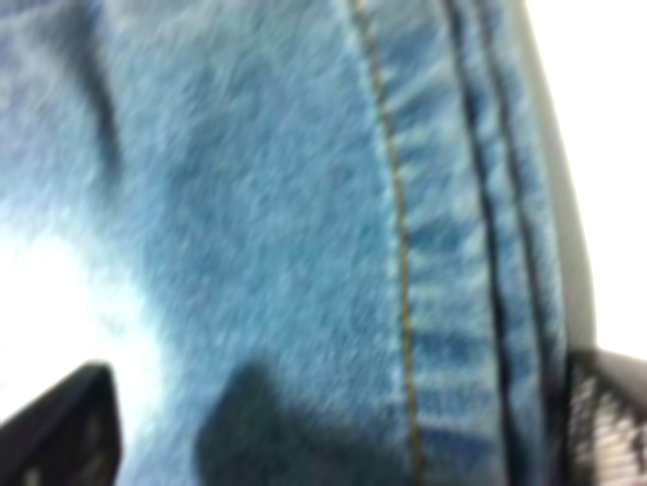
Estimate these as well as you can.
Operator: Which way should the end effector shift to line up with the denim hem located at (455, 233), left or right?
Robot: right
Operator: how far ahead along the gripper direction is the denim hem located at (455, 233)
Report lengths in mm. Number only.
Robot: 5
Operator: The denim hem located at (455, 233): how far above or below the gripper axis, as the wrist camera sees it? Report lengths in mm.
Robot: 32 up
